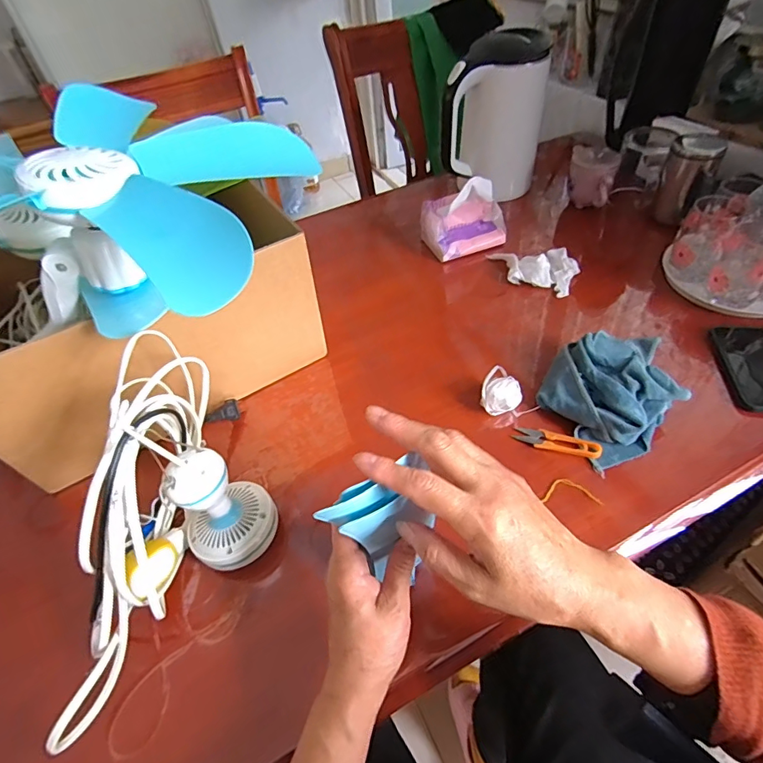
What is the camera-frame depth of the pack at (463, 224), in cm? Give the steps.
Opposite edges: (421, 235), (500, 208)
Real size parallel to the image plane ≈ 14.1 cm
Size in the image = √((500 - 421)² + (235 - 208)²) = 83 px
Focal length ≈ 450 px
Depth = focal length × real size / size in the image = 450 × 14.1 / 83 = 76.4 cm
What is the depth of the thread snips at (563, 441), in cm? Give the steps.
Opposite edges: (514, 434), (603, 451)
Real size parallel to the image plane ≈ 10.2 cm
Size in the image = √((603 - 514)² + (451 - 434)²) = 91 px
Depth = focal length × real size / size in the image = 450 × 10.2 / 91 = 50.4 cm
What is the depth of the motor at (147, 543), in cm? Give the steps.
Opposite edges: (159, 332), (53, 757)
Real size parallel to the image plane ≈ 37.9 cm
Size in the image = √((159 - 53)² + (757 - 332)²) = 438 px
Depth = focal length × real size / size in the image = 450 × 37.9 / 438 = 38.9 cm
